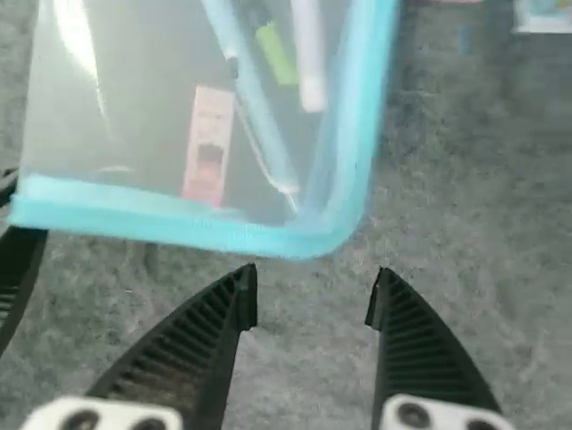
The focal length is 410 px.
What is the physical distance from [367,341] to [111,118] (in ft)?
0.611

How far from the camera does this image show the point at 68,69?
204 mm

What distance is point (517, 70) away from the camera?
0.659ft

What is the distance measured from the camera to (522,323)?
0.777 feet

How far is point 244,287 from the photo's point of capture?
117 millimetres

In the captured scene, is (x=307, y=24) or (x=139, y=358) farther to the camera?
(x=307, y=24)

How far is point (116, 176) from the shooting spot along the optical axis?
0.214 meters

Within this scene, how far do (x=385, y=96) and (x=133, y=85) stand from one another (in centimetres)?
12.7

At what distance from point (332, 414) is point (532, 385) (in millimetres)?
120

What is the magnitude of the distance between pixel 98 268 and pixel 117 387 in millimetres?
161

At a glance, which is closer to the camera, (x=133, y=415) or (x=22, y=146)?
(x=133, y=415)

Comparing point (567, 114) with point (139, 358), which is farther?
point (567, 114)

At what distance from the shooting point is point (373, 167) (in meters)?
0.214

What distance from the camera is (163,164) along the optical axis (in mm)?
215

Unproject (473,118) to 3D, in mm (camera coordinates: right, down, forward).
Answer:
(94, -48, 207)

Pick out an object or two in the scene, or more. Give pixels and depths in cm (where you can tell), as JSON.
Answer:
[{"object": "small rectangular block", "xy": [208, 147], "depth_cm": 21.5}, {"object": "clear plastic pouch", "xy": [131, 115]}, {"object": "slim pen", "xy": [276, 53], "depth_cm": 20.3}]

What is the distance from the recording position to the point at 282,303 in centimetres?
23.3

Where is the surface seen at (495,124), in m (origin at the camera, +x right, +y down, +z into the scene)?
(0.105, -0.045, 0.208)
